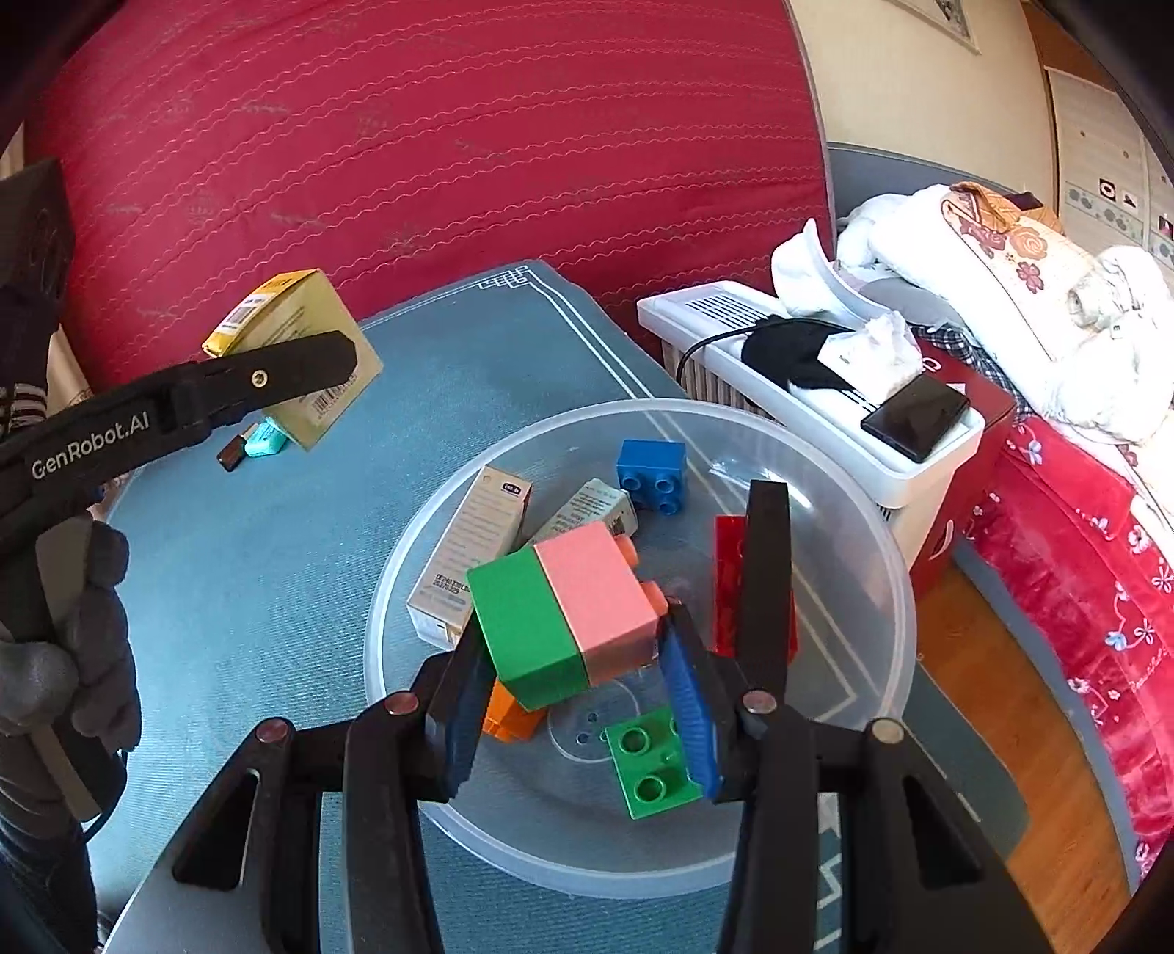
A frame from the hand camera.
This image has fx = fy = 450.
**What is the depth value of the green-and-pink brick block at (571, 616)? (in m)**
Approximately 0.098 meters.

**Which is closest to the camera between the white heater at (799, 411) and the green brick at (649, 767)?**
The green brick.

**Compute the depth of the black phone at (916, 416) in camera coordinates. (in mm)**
Approximately 361 millimeters.

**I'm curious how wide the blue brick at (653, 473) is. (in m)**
Approximately 0.032 meters.

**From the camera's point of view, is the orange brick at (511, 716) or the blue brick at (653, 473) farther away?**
The blue brick.

